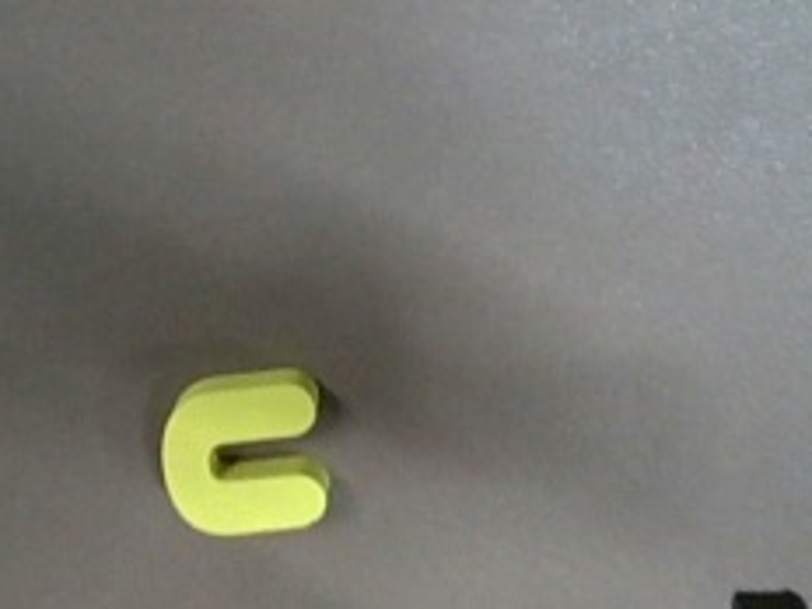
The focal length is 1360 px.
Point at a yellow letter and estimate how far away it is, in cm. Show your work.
Position in the image: (246, 449)
Edges: (240, 374), (247, 538)
Size in pixels = sqrt((247 - 240)**2 + (538 - 374)**2) = 164 px
Real size ~ 2.5 cm
Depth = focal length * real size / size in pixels = 1360 * 2.5 / 164 = 20.7 cm
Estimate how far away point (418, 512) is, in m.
0.215
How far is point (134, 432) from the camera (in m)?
0.211
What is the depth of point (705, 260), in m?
0.211
